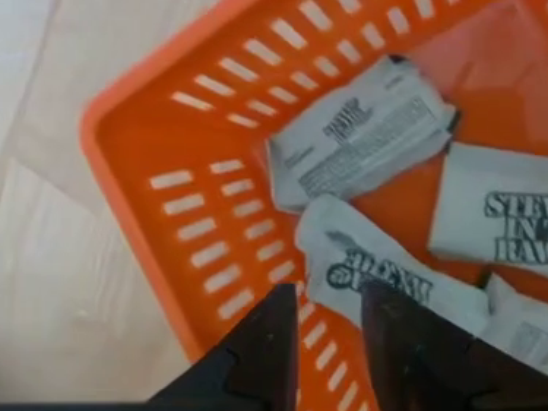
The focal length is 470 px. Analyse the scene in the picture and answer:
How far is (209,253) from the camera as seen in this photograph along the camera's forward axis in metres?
0.122

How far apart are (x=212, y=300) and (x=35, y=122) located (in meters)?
0.117

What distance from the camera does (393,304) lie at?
0.295 ft

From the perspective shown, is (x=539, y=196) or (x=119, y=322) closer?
(x=539, y=196)

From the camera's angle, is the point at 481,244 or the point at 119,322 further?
the point at 119,322

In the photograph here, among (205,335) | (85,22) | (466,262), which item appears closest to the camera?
(205,335)

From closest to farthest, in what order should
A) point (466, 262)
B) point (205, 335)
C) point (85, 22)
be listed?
1. point (205, 335)
2. point (466, 262)
3. point (85, 22)

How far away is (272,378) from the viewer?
0.209 feet

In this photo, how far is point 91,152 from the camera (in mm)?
106

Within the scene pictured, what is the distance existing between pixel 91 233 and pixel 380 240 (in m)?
0.113

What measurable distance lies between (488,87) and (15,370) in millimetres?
219

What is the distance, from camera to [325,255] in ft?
0.438

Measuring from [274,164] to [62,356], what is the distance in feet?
0.427

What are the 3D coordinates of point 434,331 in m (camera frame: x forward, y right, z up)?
(0.077, 0.027, -0.021)

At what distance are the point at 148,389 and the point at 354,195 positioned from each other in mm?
115

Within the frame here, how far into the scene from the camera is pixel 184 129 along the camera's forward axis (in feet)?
0.399

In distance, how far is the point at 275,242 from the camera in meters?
0.142

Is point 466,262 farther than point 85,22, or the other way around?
point 85,22

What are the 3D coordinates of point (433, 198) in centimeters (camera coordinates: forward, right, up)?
(13.4, 4.5, 0.2)

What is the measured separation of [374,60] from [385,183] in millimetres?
34

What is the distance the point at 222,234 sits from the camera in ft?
0.421

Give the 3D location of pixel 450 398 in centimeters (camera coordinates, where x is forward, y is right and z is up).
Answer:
(6.2, 2.3, -2.6)

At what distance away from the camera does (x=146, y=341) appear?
18.1cm
